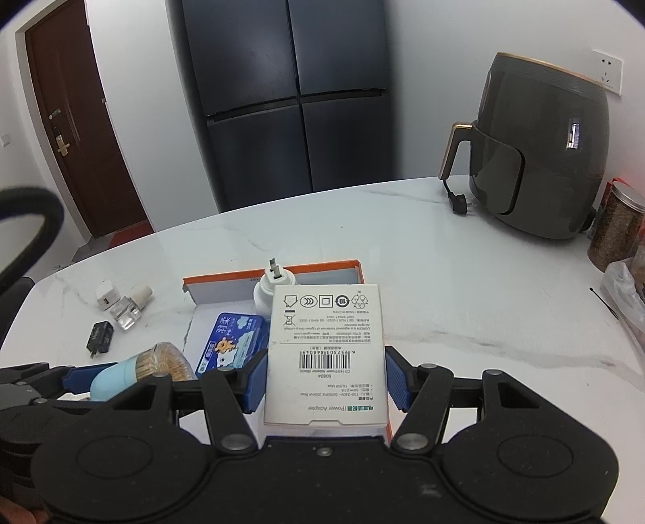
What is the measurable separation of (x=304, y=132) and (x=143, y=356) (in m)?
1.24

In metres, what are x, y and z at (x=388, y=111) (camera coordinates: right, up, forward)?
(0.286, 0.777, 1.181)

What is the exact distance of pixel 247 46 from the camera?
2.872 feet

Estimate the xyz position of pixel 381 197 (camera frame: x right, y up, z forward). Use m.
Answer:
(0.109, 0.166, 0.554)

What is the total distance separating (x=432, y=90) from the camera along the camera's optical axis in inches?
35.38

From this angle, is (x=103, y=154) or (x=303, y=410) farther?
(x=103, y=154)

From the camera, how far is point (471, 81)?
2.258 feet

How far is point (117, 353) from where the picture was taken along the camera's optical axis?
34.3 centimetres

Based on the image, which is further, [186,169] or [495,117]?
[186,169]

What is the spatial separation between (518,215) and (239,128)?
3.612 ft

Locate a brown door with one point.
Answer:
[81,133]

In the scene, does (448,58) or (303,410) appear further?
(448,58)

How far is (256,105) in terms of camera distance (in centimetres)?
106.8

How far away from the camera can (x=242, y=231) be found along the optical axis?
1.695 feet

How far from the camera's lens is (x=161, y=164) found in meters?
1.08

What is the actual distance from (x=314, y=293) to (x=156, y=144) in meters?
1.26

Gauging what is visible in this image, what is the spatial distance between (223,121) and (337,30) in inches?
24.16

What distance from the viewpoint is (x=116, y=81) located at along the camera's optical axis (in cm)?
77.6

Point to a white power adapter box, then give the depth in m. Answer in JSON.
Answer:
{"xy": [327, 339], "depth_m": 0.133}
